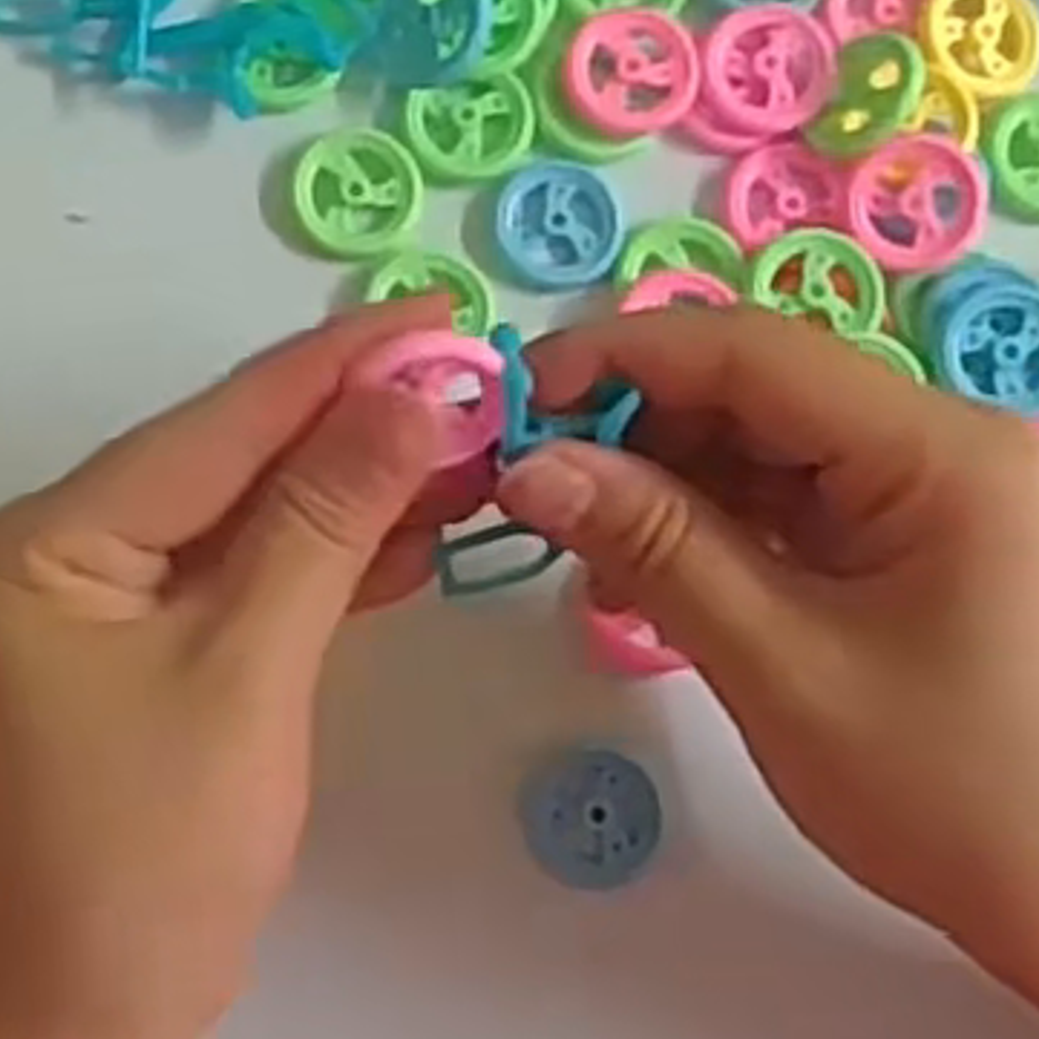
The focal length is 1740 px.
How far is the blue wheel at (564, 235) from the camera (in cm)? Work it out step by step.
Endpoints: (556, 159), (556, 295)
Physical size ≈ 3.0 cm
Size in the image = 295 − 159 = 136 px
Depth = focal length × physical size / size in the image = 1740 × 3.0 / 136 = 38.4 cm
